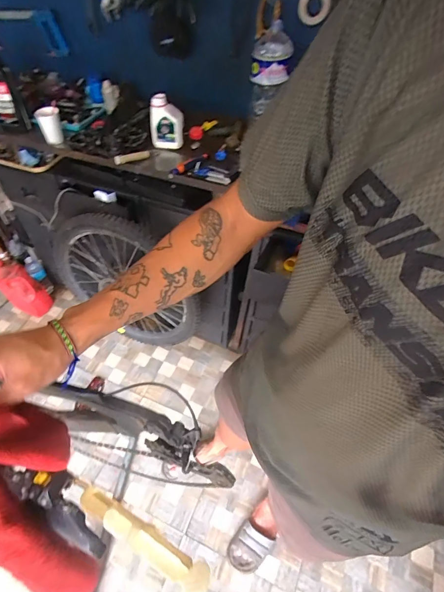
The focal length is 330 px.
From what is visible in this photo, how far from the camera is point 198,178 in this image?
103.4 cm

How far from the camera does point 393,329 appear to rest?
0.834 feet

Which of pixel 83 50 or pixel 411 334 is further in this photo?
pixel 83 50

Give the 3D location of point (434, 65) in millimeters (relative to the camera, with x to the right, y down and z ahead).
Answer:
(121, -133, 223)

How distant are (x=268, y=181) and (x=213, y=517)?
49.72 inches

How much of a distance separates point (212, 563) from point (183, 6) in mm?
1810

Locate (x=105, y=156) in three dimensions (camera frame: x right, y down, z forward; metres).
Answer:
(-0.384, -0.441, 1.074)

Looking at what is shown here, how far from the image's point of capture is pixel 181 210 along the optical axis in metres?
1.156

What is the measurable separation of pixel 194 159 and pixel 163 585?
1.448 m

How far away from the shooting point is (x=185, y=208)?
1.148 m

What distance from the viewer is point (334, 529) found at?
1.603 feet

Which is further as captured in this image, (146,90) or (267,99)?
(146,90)

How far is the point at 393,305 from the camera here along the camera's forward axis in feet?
0.814

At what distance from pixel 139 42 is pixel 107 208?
0.517 metres

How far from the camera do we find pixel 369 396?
0.951 feet

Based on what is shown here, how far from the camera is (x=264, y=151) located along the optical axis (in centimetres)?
35.7

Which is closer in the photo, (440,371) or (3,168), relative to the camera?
(440,371)

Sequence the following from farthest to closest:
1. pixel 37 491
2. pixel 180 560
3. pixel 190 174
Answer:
1. pixel 190 174
2. pixel 37 491
3. pixel 180 560

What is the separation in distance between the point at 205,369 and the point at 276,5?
1323 millimetres

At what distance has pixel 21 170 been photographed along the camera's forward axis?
1.247m

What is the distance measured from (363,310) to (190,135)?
44.25 inches

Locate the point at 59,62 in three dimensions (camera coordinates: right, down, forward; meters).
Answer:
(-0.618, -0.865, 1.254)

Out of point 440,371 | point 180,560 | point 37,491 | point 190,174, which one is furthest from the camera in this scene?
point 190,174
